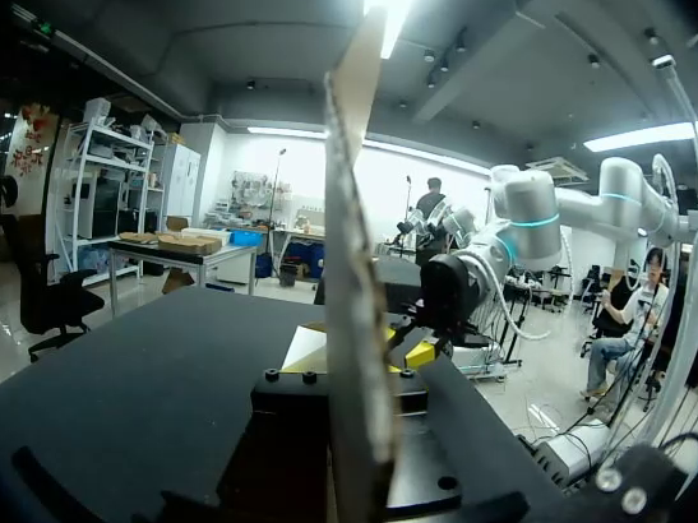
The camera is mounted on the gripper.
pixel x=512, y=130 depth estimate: 3.9m
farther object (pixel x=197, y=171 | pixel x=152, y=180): pixel x=197, y=171
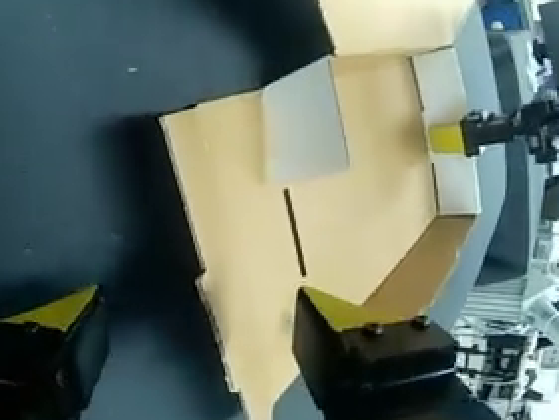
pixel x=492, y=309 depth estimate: 1.8m
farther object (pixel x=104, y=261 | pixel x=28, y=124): pixel x=104, y=261
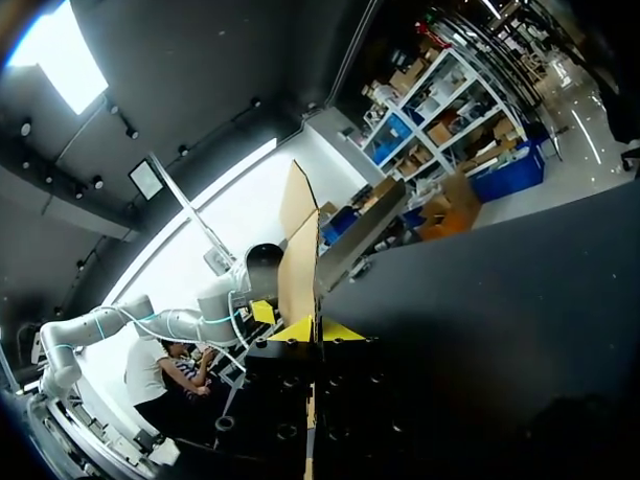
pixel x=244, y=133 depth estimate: 3.3m
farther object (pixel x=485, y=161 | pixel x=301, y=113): pixel x=301, y=113
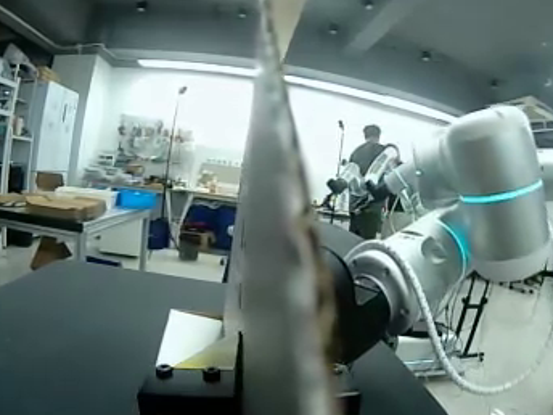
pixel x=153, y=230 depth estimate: 3.9m
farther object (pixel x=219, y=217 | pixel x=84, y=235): pixel x=219, y=217
